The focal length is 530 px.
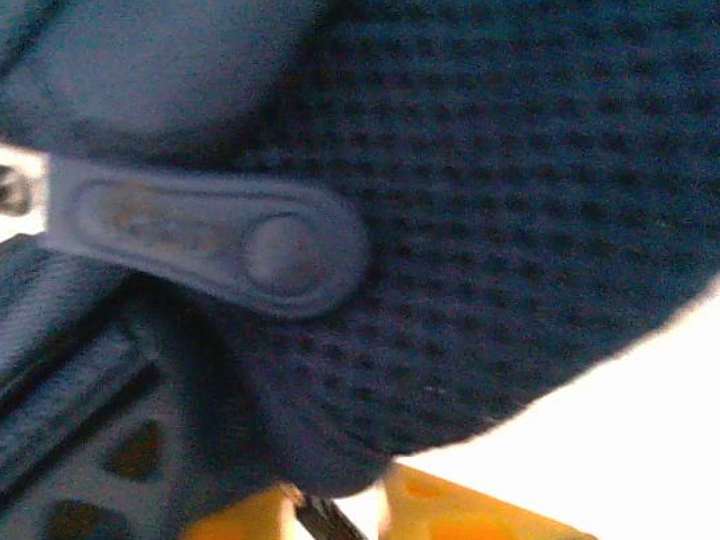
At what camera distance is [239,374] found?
0.211 feet

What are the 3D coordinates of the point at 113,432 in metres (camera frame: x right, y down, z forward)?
(-0.029, 0.019, 0.060)

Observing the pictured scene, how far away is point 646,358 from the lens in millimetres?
122

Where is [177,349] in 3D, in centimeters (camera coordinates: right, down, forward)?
(-2.1, 0.9, 6.0)

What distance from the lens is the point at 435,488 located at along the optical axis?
7.9cm

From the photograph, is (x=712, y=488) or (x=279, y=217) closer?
(x=279, y=217)

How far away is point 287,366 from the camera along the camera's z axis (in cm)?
6.2

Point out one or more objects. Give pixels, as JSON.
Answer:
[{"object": "mesh fabric", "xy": [510, 165]}]

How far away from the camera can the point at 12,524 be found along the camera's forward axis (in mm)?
58

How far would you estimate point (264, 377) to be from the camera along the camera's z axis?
63 millimetres

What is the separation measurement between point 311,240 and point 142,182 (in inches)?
0.77

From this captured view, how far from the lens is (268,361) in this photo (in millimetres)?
62

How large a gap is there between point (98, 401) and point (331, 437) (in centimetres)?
2.8

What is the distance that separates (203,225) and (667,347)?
0.110 metres

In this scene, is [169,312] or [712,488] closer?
[169,312]

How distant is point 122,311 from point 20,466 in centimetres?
2.3

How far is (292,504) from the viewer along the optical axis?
0.249 feet
